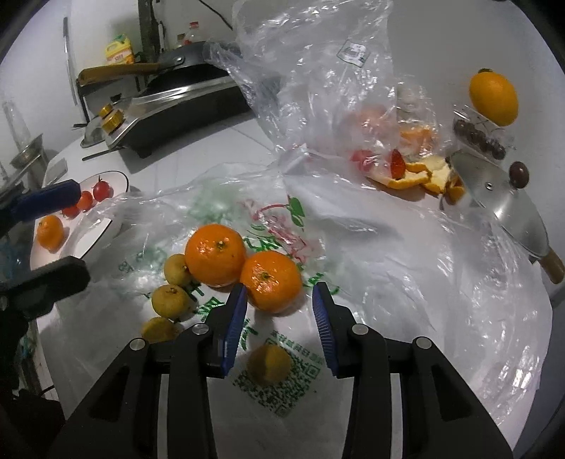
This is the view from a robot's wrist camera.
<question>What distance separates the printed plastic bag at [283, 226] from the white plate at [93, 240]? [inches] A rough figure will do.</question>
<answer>7</answer>
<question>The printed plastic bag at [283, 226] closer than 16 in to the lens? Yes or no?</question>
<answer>yes</answer>
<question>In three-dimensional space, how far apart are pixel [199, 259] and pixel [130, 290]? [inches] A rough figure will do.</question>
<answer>3</answer>
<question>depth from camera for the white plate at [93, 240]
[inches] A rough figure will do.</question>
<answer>6</answer>
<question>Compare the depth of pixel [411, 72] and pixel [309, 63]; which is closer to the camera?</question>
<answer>pixel [309, 63]</answer>
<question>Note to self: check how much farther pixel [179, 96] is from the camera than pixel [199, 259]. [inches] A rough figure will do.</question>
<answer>5</answer>
